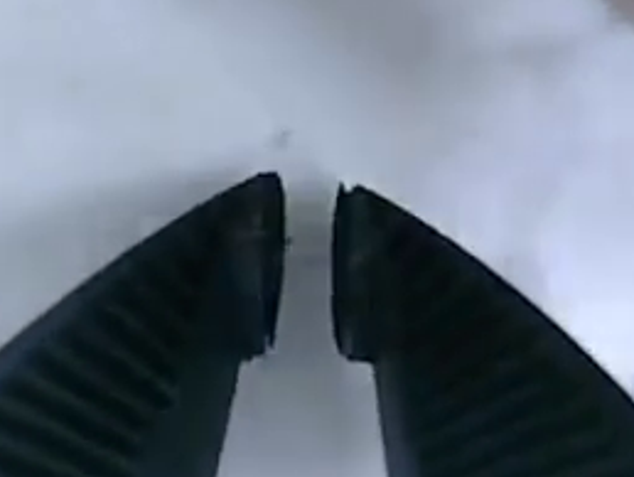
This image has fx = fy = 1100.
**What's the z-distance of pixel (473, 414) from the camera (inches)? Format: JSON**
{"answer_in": 4.0}

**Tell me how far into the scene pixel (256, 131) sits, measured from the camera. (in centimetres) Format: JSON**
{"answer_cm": 12.8}

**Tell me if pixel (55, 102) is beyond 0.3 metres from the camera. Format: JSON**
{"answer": false}

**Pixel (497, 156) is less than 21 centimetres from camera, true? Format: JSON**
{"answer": true}

